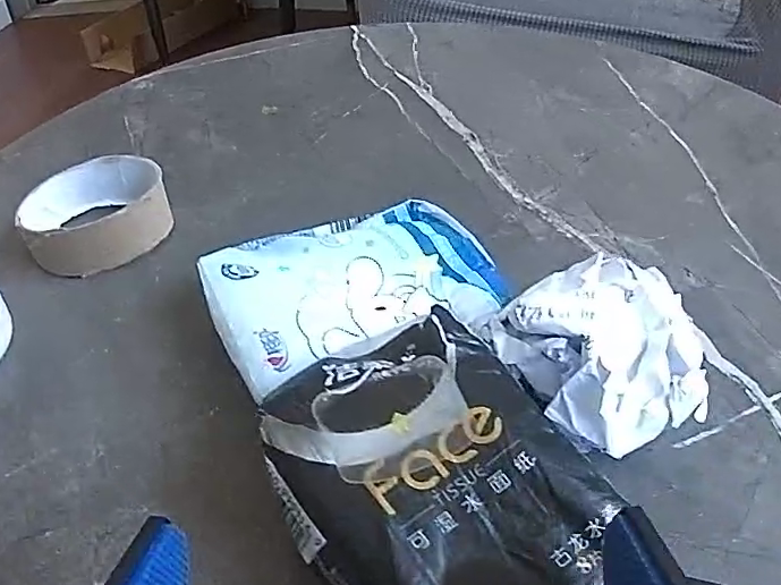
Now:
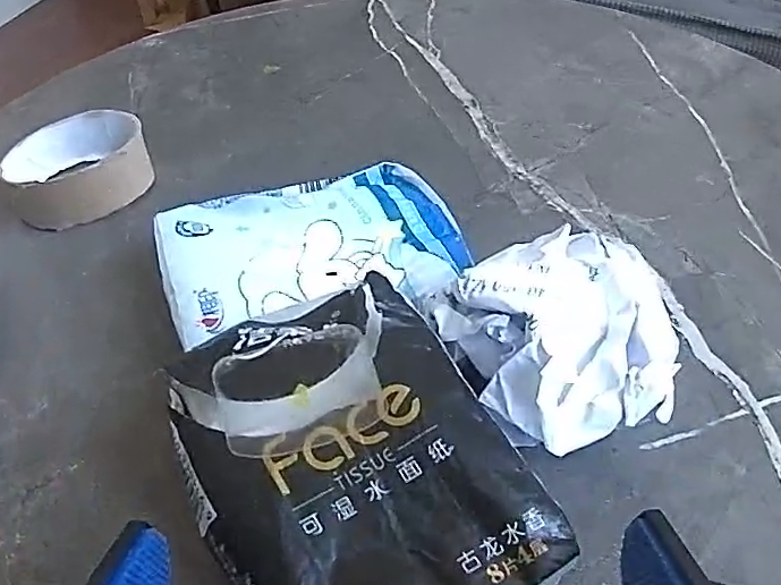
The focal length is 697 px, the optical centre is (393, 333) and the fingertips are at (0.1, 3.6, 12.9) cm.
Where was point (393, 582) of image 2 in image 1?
[498, 583]
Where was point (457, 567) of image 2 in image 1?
[551, 563]
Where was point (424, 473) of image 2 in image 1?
[512, 483]
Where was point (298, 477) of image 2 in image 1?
[401, 498]
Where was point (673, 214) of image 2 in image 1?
[671, 234]
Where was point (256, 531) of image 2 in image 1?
[366, 551]
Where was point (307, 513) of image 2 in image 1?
[413, 529]
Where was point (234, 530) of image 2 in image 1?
[343, 553]
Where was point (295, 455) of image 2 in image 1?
[395, 478]
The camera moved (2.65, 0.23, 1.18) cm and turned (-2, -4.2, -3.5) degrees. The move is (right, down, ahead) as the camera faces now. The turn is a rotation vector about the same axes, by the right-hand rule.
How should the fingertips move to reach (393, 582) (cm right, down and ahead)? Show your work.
Same point in image 1: (498, 583)
Lens distortion: small
With the camera's turn undone = (498, 583) rotated by (2, 4.2, 3.5) degrees = (534, 566)
Shift in x = 534 - 393 = 141 px
Pixels from centre = 534 - 393 = 141 px
Depth = (focal length * move right - pixels from centre * move ahead) / shift = (697 * 2.65 - 141 * 1.18) / 141 = (1847.05 - 166.38) / 141 = 1680.67 / 141 = 11.9 cm
Right of the camera = (x - centre x) * depth / focal length = (393 - 393) * 11.9 / 697 = 0.0 cm
Down from the camera = (y - centre y) * depth / focal length = (582 - 333) * 11.9 / 697 = 4.3 cm
From the fingertips = (right, down, depth) - fingertips = (0.0, 4.3, 11.9) - (0.1, 3.6, 12.9) = (-0.1, 0.7, -1.0) cm
Between the fingers? yes
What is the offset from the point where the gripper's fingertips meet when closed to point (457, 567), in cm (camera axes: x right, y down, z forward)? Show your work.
Same point in image 1: (551, 563)
Lens distortion: large, but it mostly cancels out here
With the camera's turn undone = (551, 563) rotated by (2, 4.2, 3.5) degrees = (590, 551)
Shift in x = 590 - 457 = 133 px
Pixels from centre = 590 - 393 = 197 px
Depth = (focal length * move right - pixels from centre * move ahead) / shift = (697 * 2.65 - 197 * 1.18) / 133 = (1847.05 - 232.46) / 133 = 1614.59 / 133 = 12.1 cm
Right of the camera ≈ 1.2 cm
Down from the camera ≈ 4.3 cm
From the fingertips = (right, down, depth) - fingertips = (1.2, 4.3, 12.1) - (0.1, 3.6, 12.9) = (1.1, 0.7, -0.8) cm
Between the fingers? yes
